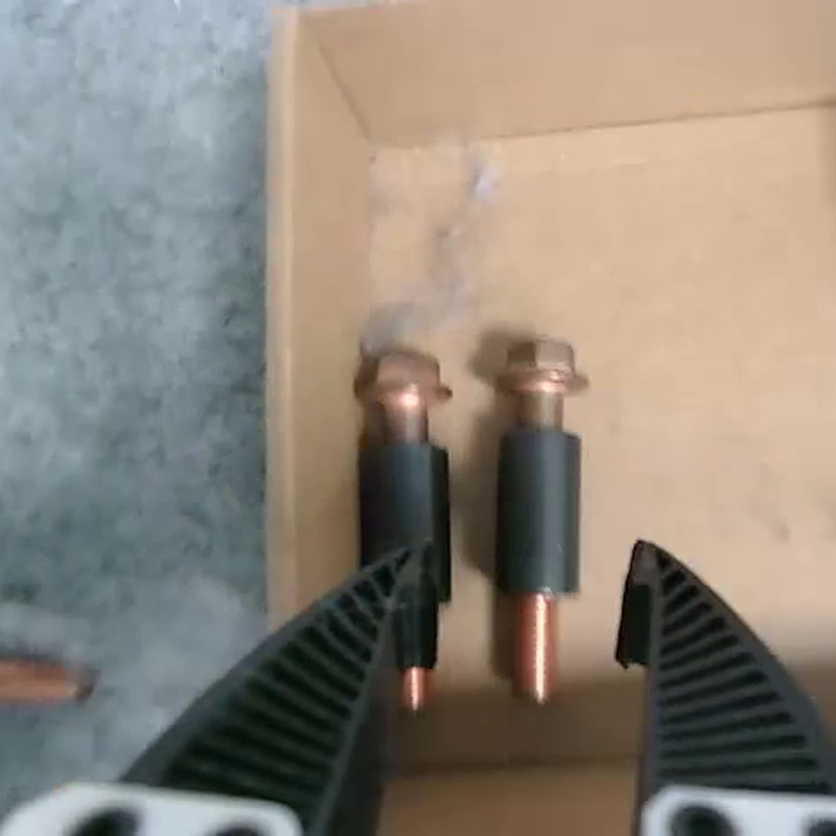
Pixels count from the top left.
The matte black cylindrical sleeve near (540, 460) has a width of 0.018 metres.
